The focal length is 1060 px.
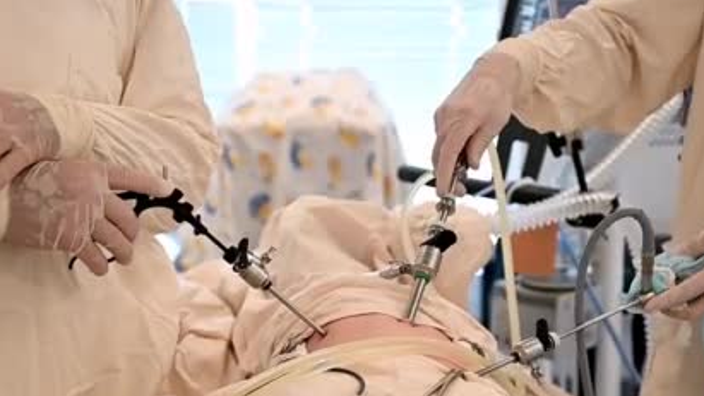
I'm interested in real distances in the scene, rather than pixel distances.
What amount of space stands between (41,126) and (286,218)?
0.60 metres

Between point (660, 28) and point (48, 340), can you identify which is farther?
point (660, 28)

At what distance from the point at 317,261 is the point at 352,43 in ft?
6.47

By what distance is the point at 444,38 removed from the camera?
11.4 feet

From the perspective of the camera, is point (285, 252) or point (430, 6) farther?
point (430, 6)

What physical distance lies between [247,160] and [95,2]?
4.75 ft

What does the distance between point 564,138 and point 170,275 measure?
2.68 ft

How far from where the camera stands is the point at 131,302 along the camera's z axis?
4.64 ft

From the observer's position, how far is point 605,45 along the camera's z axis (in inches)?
61.3

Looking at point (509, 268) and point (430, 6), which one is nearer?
point (509, 268)

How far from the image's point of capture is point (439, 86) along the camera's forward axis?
3.52m

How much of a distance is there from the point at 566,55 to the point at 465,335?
426 millimetres

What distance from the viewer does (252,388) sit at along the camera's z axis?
1.19 m

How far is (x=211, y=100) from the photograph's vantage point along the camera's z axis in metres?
3.63

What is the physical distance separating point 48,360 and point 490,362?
0.57 m

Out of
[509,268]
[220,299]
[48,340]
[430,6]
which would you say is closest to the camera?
[48,340]

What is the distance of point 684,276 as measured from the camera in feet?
4.33

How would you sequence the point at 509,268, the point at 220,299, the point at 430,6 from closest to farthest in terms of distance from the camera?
1. the point at 509,268
2. the point at 220,299
3. the point at 430,6

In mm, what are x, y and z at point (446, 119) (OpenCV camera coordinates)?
(127, -106, 1438)

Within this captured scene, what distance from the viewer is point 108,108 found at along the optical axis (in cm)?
133

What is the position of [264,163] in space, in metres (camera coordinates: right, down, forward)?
(-0.23, -0.09, 2.82)

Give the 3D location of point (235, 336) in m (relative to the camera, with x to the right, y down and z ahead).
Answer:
(-0.18, 0.21, 1.62)

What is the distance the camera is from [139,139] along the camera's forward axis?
136 cm
